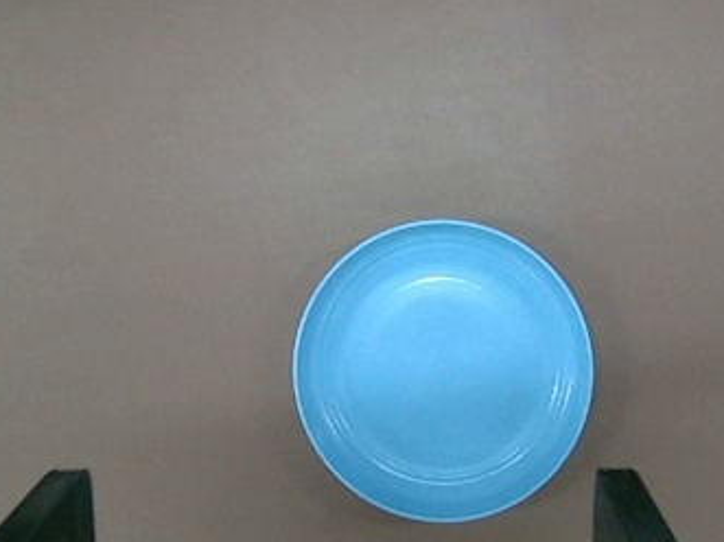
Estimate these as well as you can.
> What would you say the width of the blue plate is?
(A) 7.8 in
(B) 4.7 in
A
